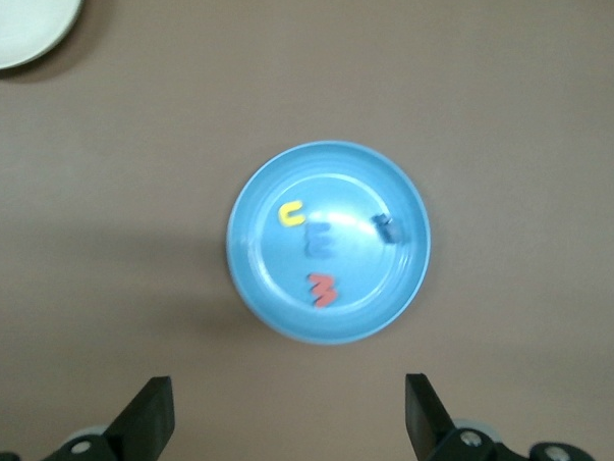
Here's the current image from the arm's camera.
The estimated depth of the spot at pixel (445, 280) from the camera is 16.0 inches.
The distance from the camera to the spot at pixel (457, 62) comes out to 15.9 inches.
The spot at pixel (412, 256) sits 15.5 inches from the camera.
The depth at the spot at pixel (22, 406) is 16.1 inches.
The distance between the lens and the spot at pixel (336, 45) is 16.0 inches.
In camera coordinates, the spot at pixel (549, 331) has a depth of 16.0 inches.
